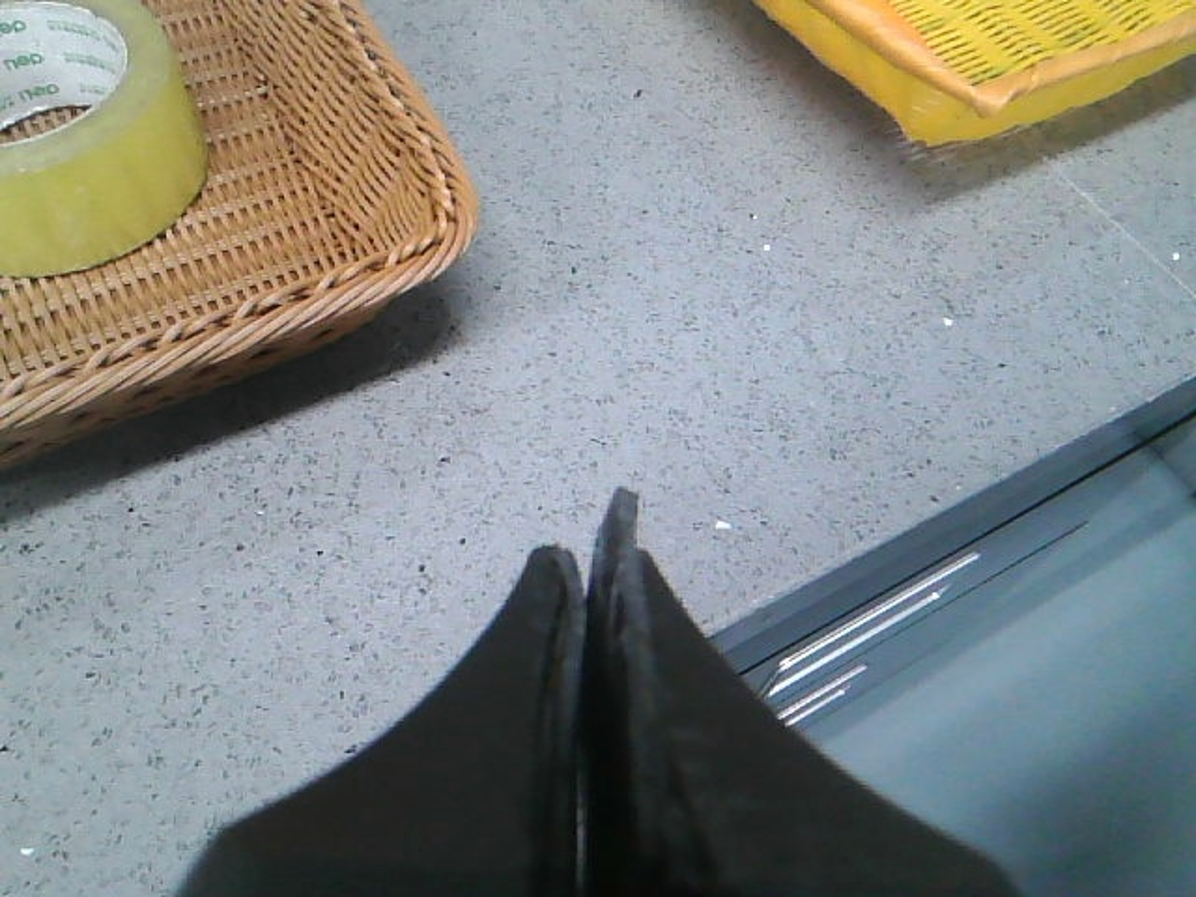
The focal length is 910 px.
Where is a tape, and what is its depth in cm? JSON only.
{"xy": [98, 185], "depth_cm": 32.2}
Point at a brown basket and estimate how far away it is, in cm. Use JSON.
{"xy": [339, 200], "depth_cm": 36.8}
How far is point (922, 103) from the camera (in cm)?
36.9
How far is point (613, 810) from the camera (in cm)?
8.0
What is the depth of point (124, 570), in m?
0.300
